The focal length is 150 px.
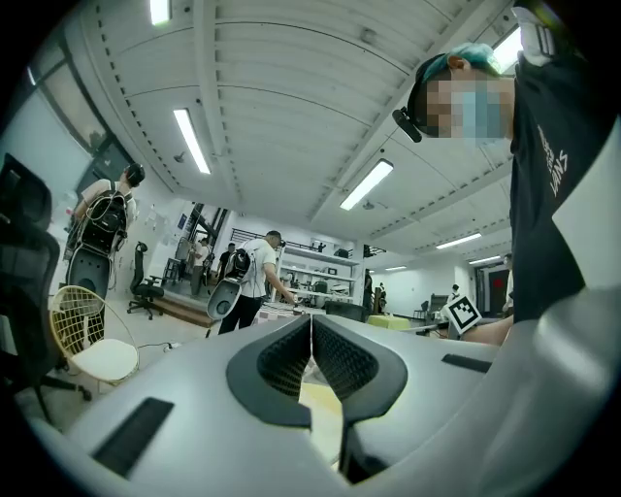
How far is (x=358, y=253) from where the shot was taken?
4.396 m

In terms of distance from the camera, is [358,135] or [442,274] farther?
[442,274]

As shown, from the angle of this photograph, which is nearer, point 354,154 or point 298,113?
point 298,113

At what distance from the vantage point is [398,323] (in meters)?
2.673

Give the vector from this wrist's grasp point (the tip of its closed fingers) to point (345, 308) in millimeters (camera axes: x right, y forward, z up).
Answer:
(387, 1467, -665)

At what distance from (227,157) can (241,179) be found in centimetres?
66.5

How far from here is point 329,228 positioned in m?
4.327

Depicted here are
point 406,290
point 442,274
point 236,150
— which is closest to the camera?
point 236,150

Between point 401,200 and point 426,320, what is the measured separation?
5078 millimetres

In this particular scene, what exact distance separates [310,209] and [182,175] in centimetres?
337.8

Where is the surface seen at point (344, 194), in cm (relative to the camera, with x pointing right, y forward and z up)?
(67.7, 282.8, 102.5)

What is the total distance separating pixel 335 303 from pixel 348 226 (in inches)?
116.65

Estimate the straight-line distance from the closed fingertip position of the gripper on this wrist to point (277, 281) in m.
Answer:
1.578

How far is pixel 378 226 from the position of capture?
12.796ft

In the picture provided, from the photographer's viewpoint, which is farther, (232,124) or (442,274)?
(442,274)

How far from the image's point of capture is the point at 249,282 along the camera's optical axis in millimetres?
1573

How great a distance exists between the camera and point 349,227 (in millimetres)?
4233

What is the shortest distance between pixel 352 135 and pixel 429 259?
5.816 meters

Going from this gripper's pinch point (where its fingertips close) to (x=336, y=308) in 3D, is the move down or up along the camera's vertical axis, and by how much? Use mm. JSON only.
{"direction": "down", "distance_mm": 684}

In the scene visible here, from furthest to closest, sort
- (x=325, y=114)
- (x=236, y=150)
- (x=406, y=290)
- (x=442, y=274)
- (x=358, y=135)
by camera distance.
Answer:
(x=406, y=290) → (x=442, y=274) → (x=236, y=150) → (x=358, y=135) → (x=325, y=114)

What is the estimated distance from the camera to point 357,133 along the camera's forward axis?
158.1 centimetres

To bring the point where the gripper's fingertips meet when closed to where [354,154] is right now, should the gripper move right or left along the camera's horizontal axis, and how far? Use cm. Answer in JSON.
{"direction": "right", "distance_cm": 60.1}

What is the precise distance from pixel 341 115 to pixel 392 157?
0.963 meters

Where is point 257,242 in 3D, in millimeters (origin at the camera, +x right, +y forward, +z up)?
(-665, 1757, 40)

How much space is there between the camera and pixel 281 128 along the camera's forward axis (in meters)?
1.653

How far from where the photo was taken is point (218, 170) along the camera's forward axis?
8.437 feet

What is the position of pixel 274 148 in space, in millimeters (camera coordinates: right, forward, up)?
(-574, 1993, 1509)
